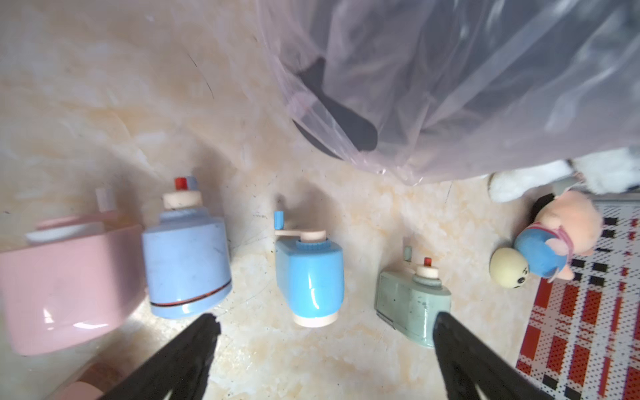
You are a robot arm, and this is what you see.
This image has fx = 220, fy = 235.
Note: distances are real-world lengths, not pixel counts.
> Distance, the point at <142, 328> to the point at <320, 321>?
It comes to 6.9 in.
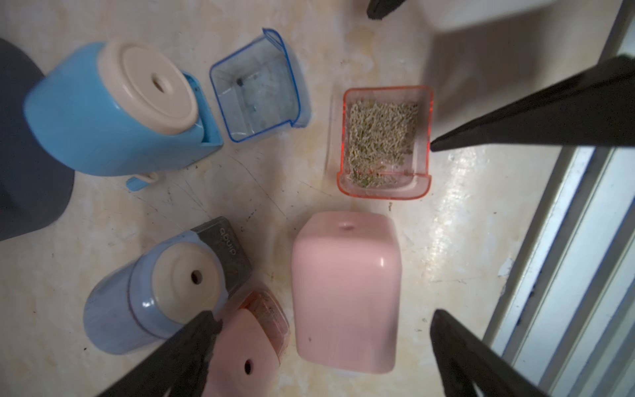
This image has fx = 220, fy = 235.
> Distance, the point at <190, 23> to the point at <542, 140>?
It comes to 9.3 in.
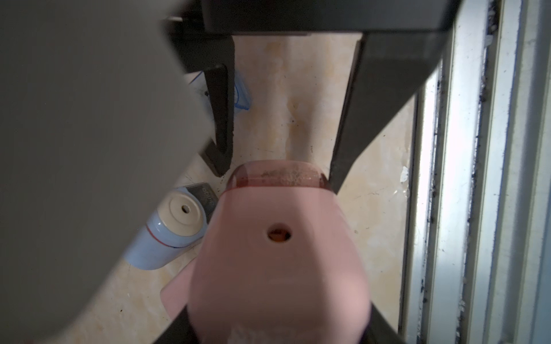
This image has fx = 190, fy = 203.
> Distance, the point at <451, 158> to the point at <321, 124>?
It comes to 4.7 in.
